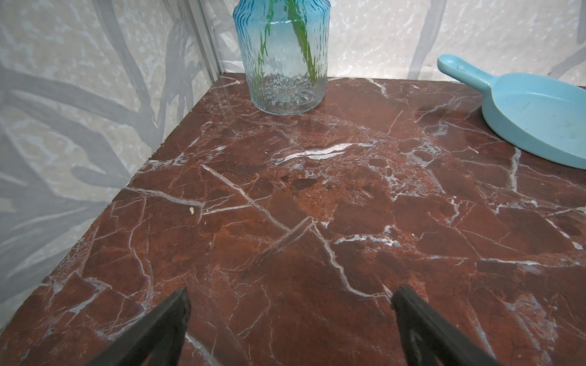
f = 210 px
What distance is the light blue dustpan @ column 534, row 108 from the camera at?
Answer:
0.269 meters.
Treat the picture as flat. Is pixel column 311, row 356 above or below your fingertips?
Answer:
Below.
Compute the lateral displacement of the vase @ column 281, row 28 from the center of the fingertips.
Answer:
Left by 0.012 meters.
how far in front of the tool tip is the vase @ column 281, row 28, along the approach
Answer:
0.234 meters.
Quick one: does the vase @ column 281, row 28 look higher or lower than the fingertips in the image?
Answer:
Higher.
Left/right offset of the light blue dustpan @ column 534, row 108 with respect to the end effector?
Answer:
Right by 0.319 meters.
